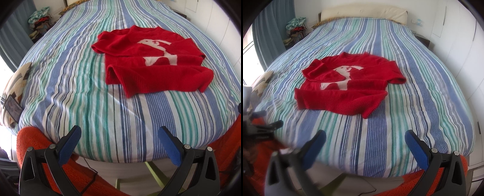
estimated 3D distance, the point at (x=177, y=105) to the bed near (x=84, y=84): 0.245 meters
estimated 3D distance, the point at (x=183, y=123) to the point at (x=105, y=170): 0.644 meters
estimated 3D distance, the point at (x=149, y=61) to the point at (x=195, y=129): 0.220 meters
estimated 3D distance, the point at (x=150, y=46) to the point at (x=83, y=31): 0.411 meters
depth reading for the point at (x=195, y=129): 0.155 meters
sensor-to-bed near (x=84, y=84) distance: 0.242 meters
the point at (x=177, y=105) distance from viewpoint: 0.188 meters
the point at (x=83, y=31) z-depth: 0.411 meters
